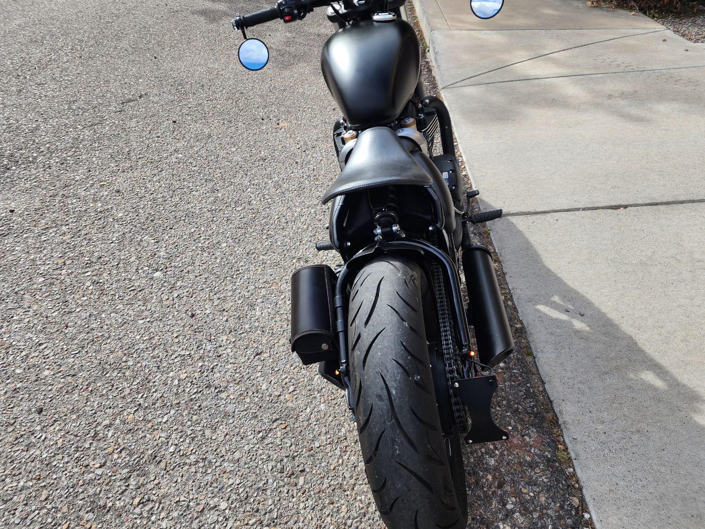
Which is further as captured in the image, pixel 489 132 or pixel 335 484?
pixel 489 132

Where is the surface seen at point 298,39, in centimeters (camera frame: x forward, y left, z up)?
(605, 63, 260)

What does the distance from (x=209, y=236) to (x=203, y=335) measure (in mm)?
852

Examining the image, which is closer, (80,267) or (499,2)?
(499,2)

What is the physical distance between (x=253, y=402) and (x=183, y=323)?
25.5 inches

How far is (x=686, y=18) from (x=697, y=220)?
4.05 m

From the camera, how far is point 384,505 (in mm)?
1524

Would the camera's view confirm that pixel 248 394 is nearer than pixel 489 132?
Yes

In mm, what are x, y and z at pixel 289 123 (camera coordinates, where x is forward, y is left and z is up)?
(4550, 542, 1217)

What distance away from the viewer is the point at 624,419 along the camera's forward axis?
215 cm

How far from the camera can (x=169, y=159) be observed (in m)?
4.09

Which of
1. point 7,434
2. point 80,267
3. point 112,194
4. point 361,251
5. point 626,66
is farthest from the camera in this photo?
point 626,66

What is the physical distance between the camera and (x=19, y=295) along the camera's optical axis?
294 cm

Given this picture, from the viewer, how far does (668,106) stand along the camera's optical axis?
408 cm

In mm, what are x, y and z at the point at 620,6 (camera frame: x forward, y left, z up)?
(6120, -3106, 2991)

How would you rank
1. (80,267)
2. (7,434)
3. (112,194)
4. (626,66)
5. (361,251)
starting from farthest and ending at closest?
1. (626,66)
2. (112,194)
3. (80,267)
4. (7,434)
5. (361,251)

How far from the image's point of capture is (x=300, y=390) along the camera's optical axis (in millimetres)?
2432

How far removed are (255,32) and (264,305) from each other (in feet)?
14.3

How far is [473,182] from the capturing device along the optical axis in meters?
3.53

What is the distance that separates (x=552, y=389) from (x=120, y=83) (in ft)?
15.8

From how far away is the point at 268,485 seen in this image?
2079mm

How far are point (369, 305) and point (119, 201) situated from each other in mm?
2720

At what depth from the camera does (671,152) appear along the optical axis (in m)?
3.59
